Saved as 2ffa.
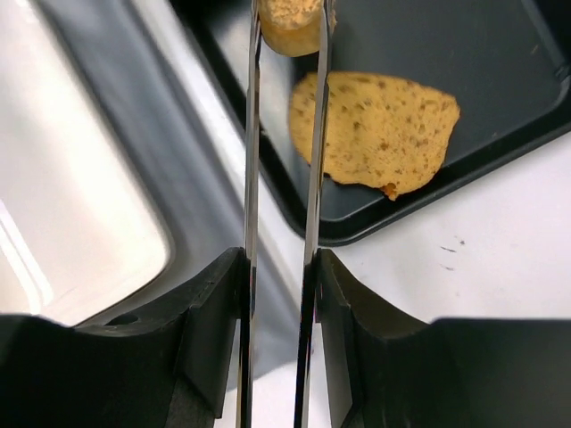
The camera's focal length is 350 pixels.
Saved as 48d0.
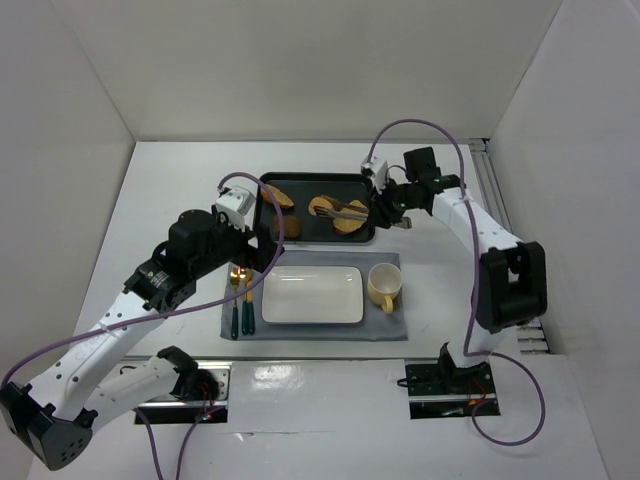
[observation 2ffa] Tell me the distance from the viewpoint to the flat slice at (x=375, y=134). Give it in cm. ~23.9 centimetres
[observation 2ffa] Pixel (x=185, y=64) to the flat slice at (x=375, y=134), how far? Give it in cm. ~15.7 centimetres
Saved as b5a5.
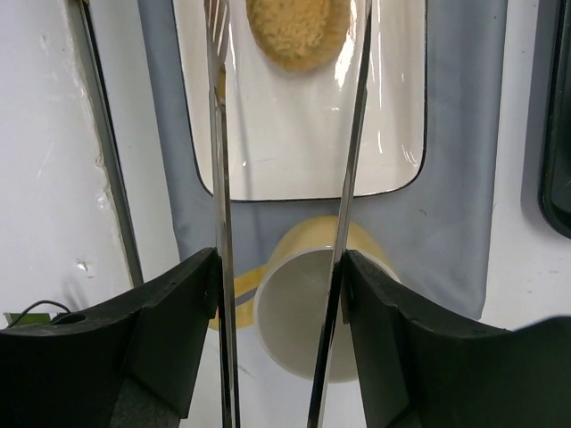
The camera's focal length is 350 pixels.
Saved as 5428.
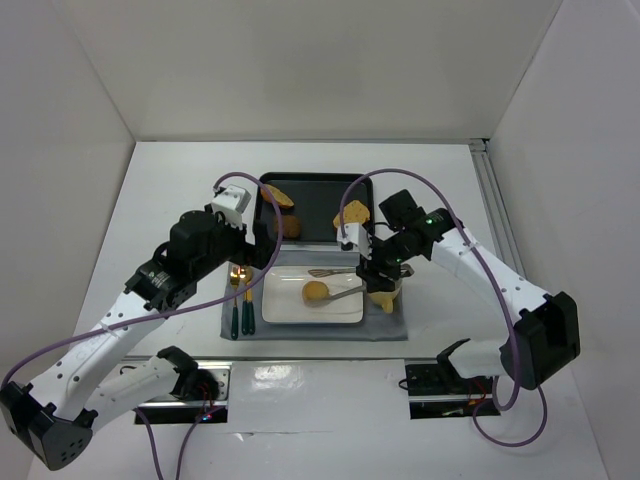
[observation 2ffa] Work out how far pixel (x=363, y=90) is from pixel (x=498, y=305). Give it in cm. ~18.8 centimetres
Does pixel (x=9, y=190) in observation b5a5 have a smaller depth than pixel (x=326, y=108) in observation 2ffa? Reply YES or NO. NO
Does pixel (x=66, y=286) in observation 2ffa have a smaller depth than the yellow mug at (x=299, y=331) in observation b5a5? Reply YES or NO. NO
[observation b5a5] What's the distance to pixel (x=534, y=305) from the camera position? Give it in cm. ~27.6 centimetres
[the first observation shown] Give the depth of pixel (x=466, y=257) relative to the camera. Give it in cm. ~26.1 centimetres
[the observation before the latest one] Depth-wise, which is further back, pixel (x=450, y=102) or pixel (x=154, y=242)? Pixel (x=154, y=242)
